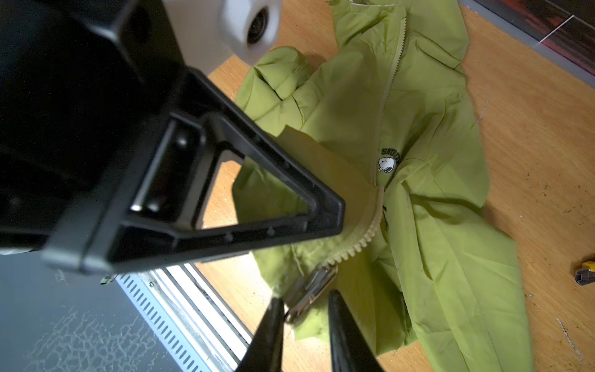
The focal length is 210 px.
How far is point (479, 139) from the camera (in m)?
0.338
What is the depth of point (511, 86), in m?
0.372
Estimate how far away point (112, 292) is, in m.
0.412
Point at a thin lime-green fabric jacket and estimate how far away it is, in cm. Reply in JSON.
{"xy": [375, 120], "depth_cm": 36.7}
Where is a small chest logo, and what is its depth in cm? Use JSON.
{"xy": [389, 161], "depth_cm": 34.4}
